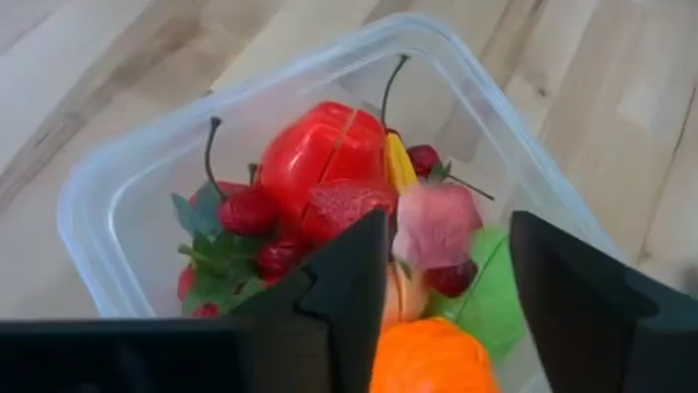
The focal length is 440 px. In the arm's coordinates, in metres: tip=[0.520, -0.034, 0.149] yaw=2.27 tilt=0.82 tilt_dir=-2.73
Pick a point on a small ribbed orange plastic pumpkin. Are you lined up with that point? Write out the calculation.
Small ribbed orange plastic pumpkin: at (431, 358)
Spot straight below the gripper: (356, 292)
Error right in the picture ≈ 0.028 m
Error up in the picture ≈ -0.030 m
Picture right, in the arm's axes = (cos(yaw), sin(yaw)) = (cos(2.27), sin(2.27)) = (-0.644, 0.765)
Picture up, in the arm's axes = (-sin(yaw), cos(yaw)) = (-0.765, -0.644)
Move = error right × picture right + error up × picture up = 0.028 × (-0.644, 0.765) + (-0.030) × (-0.765, -0.644) = (0.005, 0.041) m
Target = tip + move = (0.520, -0.034) + (0.005, 0.041) = (0.525, 0.007) m
Length of the move = √(0.005² + 0.041²) = 0.041 m
Lined up (within 0.02 m)? 0.041 ≥ 0.02, so no
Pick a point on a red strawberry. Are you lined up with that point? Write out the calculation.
Red strawberry: at (344, 199)
Spot straight below the gripper: (356, 292)
Error right in the picture ≈ -0.017 m
Error up in the picture ≈ 0.028 m
Picture right, in the arm's axes = (cos(yaw), sin(yaw)) = (cos(2.27), sin(2.27)) = (-0.644, 0.765)
Picture up, in the arm's axes = (-sin(yaw), cos(yaw)) = (-0.765, -0.644)
Move = error right × picture right + error up × picture up = -0.017 × (-0.644, 0.765) + 0.028 × (-0.765, -0.644) = (-0.010, -0.031) m
Target = tip + move = (0.520, -0.034) + (-0.010, -0.031) = (0.510, -0.065) m
Length of the move = √((-0.010)² + (-0.031)²) = 0.033 m
Lined up (within 0.02 m)? 0.033 ≥ 0.02, so no
